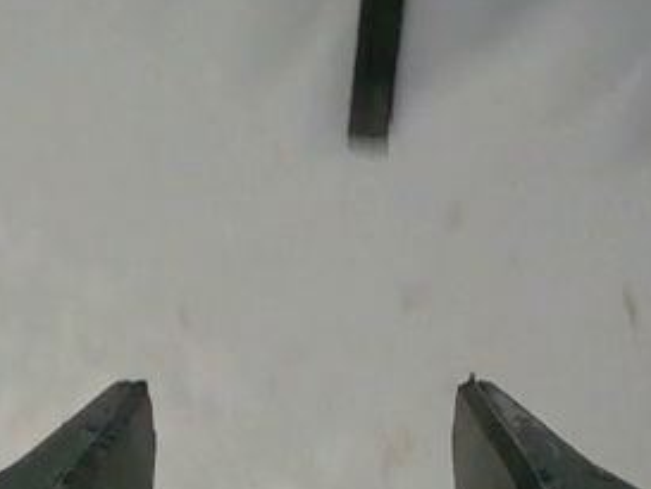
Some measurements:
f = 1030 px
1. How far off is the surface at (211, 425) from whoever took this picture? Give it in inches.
About 7.9 inches.
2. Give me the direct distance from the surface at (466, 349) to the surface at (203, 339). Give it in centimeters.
About 4.8 centimeters.
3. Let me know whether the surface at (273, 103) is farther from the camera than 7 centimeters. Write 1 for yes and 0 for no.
1
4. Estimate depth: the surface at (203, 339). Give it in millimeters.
About 190 millimeters.
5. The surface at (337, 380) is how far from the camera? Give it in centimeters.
About 19.3 centimeters.
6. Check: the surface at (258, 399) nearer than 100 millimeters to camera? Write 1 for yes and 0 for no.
0
